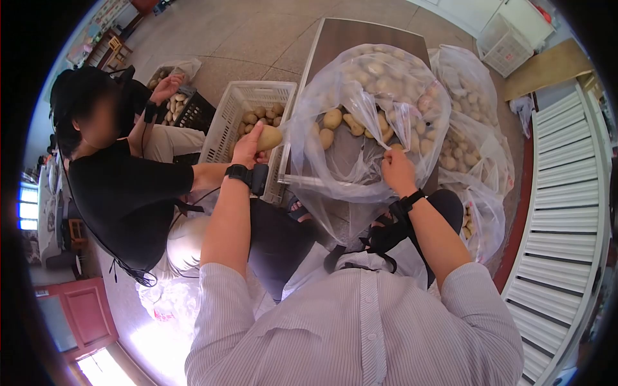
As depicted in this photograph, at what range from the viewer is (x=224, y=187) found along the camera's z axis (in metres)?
0.389

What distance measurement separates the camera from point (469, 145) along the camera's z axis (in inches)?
28.19

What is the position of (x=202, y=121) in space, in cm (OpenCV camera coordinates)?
(-67.9, -45.6, 89.5)

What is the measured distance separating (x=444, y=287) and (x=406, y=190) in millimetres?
247

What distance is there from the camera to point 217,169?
0.527m

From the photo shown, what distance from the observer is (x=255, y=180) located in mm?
423

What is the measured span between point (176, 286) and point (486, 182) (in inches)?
57.41

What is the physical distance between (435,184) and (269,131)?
1.866ft

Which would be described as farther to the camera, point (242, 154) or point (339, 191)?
point (339, 191)

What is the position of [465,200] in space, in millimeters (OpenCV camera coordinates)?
(635, -7, 719)

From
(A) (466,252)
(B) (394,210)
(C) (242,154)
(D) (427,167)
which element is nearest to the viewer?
(A) (466,252)

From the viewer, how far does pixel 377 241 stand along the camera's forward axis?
736 millimetres

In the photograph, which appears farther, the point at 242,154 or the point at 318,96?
the point at 318,96

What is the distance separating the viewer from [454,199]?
47.3cm

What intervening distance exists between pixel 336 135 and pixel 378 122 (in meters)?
0.150

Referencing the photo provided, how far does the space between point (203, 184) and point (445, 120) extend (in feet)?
2.688

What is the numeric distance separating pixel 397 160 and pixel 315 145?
245mm

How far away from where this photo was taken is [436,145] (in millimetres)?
562

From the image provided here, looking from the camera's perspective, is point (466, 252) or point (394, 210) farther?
point (394, 210)

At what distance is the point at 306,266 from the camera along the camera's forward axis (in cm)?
48.6

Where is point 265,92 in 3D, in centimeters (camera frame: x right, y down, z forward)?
(-24.4, -46.7, 72.0)

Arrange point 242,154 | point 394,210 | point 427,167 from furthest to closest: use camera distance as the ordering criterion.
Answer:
point 427,167 > point 394,210 > point 242,154

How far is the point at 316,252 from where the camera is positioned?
1.697 feet
